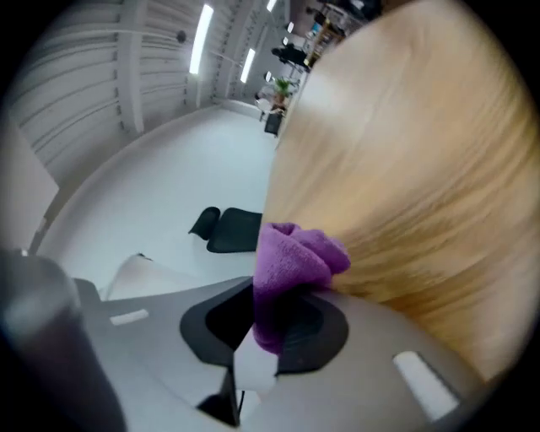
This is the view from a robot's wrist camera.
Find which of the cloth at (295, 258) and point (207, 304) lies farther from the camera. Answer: the cloth at (295, 258)
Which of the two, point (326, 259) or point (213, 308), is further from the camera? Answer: point (326, 259)
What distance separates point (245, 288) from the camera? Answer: ~0.078 m
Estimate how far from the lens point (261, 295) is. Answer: ~0.079 m
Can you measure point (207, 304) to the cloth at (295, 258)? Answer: ~0.058 m
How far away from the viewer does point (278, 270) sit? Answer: ~0.079 m
